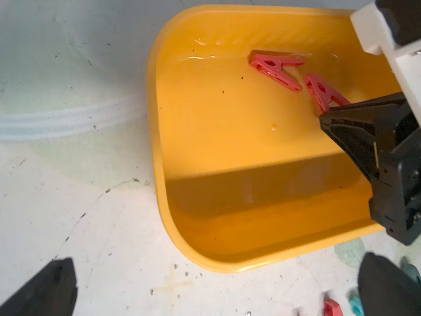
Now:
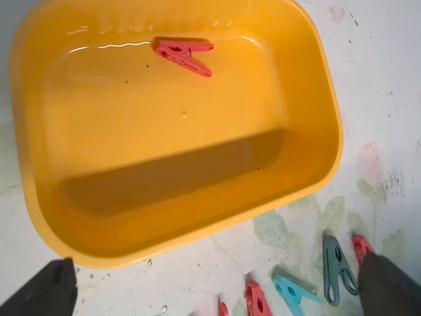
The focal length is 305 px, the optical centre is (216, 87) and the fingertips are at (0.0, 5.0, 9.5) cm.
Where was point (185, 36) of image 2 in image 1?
[277, 50]
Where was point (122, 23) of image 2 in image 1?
[224, 36]
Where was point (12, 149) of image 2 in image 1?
[126, 147]
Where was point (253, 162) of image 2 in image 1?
[336, 180]
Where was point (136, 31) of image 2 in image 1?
[235, 44]
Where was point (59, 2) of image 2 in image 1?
[184, 16]
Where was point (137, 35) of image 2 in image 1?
[236, 48]
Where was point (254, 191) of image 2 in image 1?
[339, 213]
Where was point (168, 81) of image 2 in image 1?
[260, 94]
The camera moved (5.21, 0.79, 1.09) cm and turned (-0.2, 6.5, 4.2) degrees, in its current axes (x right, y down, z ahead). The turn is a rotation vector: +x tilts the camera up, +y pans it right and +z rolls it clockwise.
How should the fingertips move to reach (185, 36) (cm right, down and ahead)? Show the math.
Same point in image 1: (277, 50)
Lens distortion: small
Corrected for the turn = (277, 50) rotated by (0.2, -6.5, -4.2) degrees = (239, 46)
Parallax in x = 239 - 185 = 54 px
Pixels from centre = 239 - 216 = 23 px
Depth = (focal length * move right - pixels from centre * move ahead) / parallax = (305 * 5.21 - 23 * 1.09) / 54 = (1589.05 - 25.07) / 54 = 1563.98 / 54 = 29.0 cm
Right of the camera ≈ -3.0 cm
Down from the camera ≈ -4.6 cm
From the fingertips = (right, down, depth) - fingertips = (-3.0, -4.6, 29.0) - (0.0, 5.0, 9.5) = (-3.0, -9.6, 19.5) cm
Between the fingers? no
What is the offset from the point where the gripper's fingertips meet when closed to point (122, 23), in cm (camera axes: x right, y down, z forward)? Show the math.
Same point in image 1: (224, 36)
Lens distortion: small
Corrected for the turn = (224, 36) rotated by (0.2, -6.5, -4.2) degrees = (186, 36)
Parallax in x = 186 - 122 = 64 px
Pixels from centre = 186 - 216 = -30 px
Depth = (focal length * move right - pixels from centre * move ahead) / parallax = (305 * 5.21 - (-30) * 1.09) / 64 = (1589.05 - (-32.7)) / 64 = 1621.75 / 64 = 25.3 cm
Right of the camera ≈ -7.9 cm
Down from the camera ≈ -5.0 cm
From the fingertips = (right, down, depth) - fingertips = (-7.9, -5.0, 25.3) - (0.0, 5.0, 9.5) = (-7.9, -10.0, 15.8) cm
Between the fingers? no
